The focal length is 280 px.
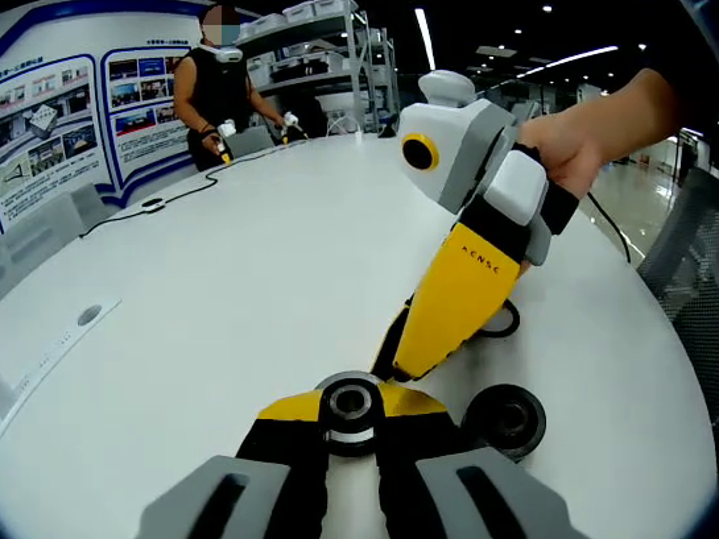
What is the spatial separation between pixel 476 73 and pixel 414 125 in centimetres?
696.7

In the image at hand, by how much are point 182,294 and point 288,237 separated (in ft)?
0.458

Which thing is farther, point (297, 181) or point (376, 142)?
point (376, 142)

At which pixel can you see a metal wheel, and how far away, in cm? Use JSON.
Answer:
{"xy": [351, 418], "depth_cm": 10.7}

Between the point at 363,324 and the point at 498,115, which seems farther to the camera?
the point at 363,324

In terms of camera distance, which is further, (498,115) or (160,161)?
(160,161)

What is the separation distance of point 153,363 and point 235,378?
7.6 cm

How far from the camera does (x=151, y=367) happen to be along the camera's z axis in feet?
0.514

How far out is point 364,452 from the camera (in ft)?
0.345

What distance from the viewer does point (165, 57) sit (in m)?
1.339

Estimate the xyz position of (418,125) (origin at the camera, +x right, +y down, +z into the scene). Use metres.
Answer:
(0.039, -0.091, 0.158)

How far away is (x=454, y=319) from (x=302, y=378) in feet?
0.335

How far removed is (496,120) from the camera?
139 mm

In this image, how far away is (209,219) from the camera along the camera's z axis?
0.420 metres

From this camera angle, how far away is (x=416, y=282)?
0.229m

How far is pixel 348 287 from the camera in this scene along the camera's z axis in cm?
23.0

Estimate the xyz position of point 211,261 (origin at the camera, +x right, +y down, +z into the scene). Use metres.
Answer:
(-0.169, -0.008, 0.289)

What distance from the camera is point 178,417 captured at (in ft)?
0.411
